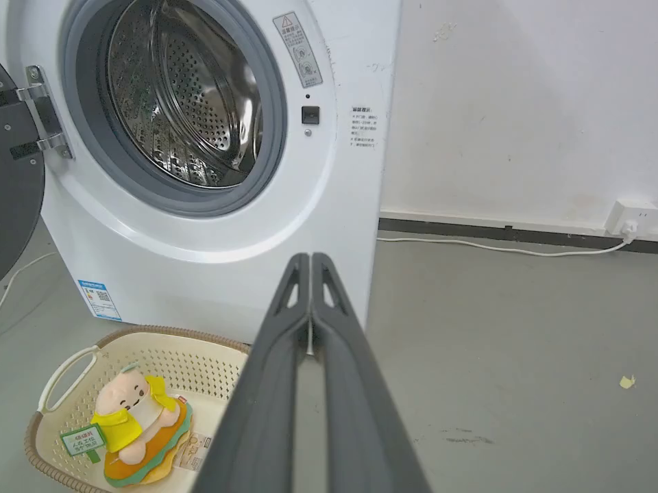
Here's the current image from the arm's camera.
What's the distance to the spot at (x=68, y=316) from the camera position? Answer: In camera coordinates, the spot at (x=68, y=316) has a depth of 77.0 cm.
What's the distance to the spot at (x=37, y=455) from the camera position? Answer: In camera coordinates, the spot at (x=37, y=455) has a depth of 37.5 cm.
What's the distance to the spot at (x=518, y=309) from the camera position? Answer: In camera coordinates, the spot at (x=518, y=309) has a depth of 82.3 cm.
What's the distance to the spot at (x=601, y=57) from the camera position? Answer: In camera coordinates, the spot at (x=601, y=57) has a depth of 76.5 cm.
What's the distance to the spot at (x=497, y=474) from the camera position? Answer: In camera coordinates, the spot at (x=497, y=474) has a depth of 52.9 cm.
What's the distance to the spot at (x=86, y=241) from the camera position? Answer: In camera coordinates, the spot at (x=86, y=241) has a depth of 58.8 cm.
